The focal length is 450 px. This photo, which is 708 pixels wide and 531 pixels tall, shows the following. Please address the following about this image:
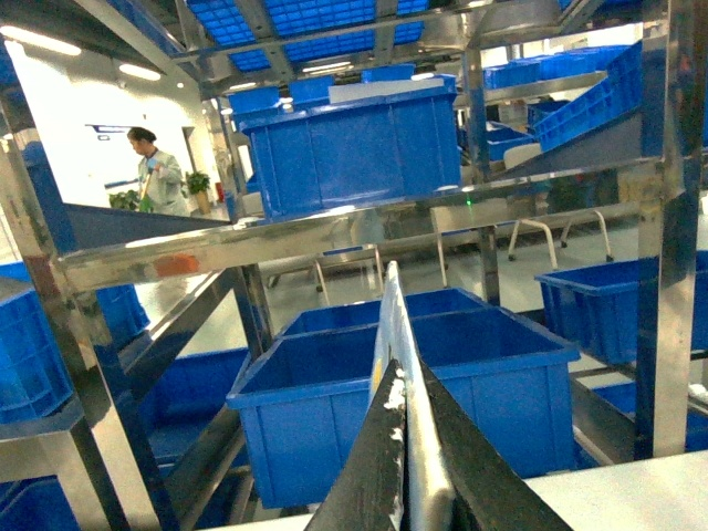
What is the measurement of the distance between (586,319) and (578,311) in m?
0.039

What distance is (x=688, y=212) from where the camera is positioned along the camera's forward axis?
444 mm

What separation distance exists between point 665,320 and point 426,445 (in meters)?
0.518

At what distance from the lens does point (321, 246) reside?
457mm

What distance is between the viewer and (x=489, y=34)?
1017 mm

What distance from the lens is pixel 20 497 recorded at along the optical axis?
0.942 meters

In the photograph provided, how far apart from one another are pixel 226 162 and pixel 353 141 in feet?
1.685

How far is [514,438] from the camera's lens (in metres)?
0.599

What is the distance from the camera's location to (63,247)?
0.464 metres

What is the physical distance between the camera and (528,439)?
59.9 centimetres

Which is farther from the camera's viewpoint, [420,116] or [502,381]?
[420,116]

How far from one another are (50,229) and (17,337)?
8.10 inches

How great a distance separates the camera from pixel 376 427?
0.075 meters

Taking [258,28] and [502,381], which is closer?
[502,381]

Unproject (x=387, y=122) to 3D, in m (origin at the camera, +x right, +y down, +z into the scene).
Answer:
(0.040, -0.242, 0.706)

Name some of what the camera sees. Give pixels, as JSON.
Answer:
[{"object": "person", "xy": [156, 178]}]

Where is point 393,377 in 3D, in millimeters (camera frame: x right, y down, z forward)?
(6, 20, 87)

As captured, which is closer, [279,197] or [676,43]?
[676,43]
